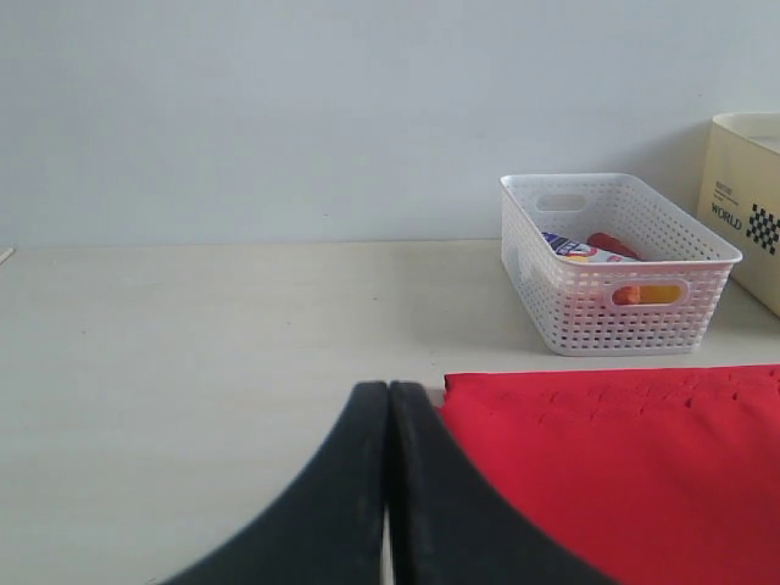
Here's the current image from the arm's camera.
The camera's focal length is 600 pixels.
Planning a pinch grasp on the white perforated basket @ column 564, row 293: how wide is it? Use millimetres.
203 mm
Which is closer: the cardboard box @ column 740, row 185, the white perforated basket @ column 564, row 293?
The white perforated basket
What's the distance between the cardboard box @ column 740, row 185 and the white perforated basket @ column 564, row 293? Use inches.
9.9 in
